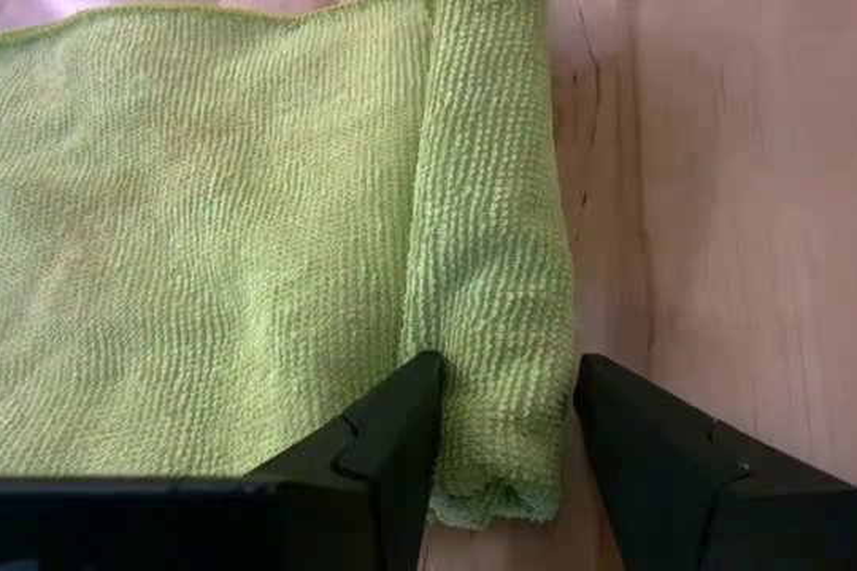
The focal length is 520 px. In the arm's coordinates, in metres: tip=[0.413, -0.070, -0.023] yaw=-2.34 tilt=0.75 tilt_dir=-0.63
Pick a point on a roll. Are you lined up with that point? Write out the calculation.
Roll: at (494, 343)
Spot straight below the gripper: (521, 379)
Error right in the image ≈ -0.003 m
Error up in the image ≈ 0.004 m
Image right, in the arm's axes = (cos(yaw), sin(yaw)) = (cos(-2.34), sin(-2.34)) = (-0.696, -0.718)
Image up, in the arm's axes = (-sin(yaw), cos(yaw)) = (0.718, -0.696)
Move = error right × image right + error up × image up = -0.003 × (-0.696, -0.718) + 0.004 × (0.718, -0.696) = (0.005, -0.001) m
New position = tip + move = (0.413, -0.070) + (0.005, -0.001) = (0.418, -0.071) m
Length of the move = √(0.005² + (-0.001)²) = 0.005 m
Lined up (within 0.02 m)? 0.005 < 0.02, so yes
